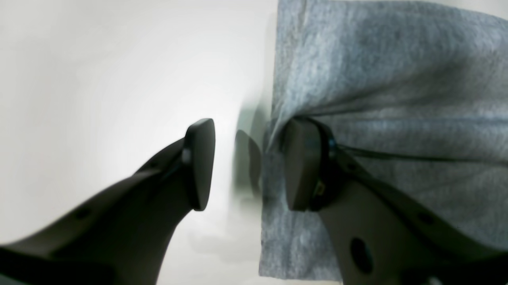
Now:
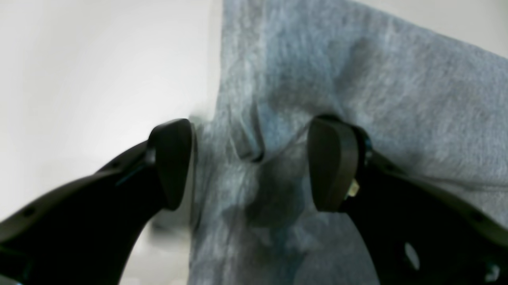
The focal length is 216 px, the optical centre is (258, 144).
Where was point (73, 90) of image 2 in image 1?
[185, 100]
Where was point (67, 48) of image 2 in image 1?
[181, 68]
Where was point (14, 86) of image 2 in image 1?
[149, 99]
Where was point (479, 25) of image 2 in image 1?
out of view
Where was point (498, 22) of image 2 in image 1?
out of view
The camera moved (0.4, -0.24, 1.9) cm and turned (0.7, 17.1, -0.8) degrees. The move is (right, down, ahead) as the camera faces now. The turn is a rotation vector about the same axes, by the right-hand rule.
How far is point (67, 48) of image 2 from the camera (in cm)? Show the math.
Same point in image 1: (181, 68)
Lens distortion: small
Corrected for the turn = (181, 68) rotated by (-0.7, -17.1, 0.8) degrees = (99, 56)
Parallax in x = 99 − 67 = 32 px
Pixels from centre = 99 − 258 = -159 px
Depth = (focal length × move right − pixels from centre × move ahead) / parallax = (216 × 0.4 − (-159) × 1.9) / 32 = (86.4 − (-302.1)) / 32 = 388.5 / 32 = 12.1 cm
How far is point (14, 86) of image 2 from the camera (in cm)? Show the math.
Same point in image 1: (149, 99)
Lens distortion: too large to triangulate
Depth by eye ≈ 11.0 cm
